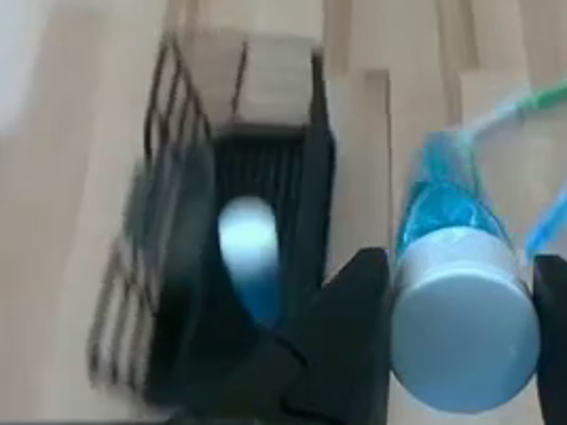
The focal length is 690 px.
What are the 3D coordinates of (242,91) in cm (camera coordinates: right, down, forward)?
(-2.8, -8.7, 49.9)

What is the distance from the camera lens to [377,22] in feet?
1.694

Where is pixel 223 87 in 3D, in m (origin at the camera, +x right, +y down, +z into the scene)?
(-0.042, -0.091, 0.503)

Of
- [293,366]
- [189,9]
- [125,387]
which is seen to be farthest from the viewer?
[189,9]

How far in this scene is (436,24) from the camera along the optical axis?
1.671 ft

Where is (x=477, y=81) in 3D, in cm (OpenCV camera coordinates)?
(14.1, -9.6, 48.1)

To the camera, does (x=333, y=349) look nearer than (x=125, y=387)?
Yes

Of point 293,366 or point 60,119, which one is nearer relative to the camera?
point 293,366

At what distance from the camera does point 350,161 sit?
1.529 feet

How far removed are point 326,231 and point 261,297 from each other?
4.57 inches

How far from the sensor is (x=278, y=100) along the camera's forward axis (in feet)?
1.618

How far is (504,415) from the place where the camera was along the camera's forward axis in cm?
38.8

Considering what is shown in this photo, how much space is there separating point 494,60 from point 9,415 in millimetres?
387

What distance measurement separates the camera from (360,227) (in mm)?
445

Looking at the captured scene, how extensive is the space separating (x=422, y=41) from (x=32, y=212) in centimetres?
29.5

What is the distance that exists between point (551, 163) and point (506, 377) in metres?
0.393

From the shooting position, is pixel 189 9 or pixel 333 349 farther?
pixel 189 9

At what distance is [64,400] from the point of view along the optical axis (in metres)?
0.421

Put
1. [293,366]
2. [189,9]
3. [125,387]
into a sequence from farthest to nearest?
[189,9] > [125,387] > [293,366]

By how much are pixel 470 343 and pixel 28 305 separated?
0.403 m

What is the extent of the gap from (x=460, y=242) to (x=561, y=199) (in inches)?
14.77

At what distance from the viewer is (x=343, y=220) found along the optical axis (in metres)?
0.449

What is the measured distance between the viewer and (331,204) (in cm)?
44.1
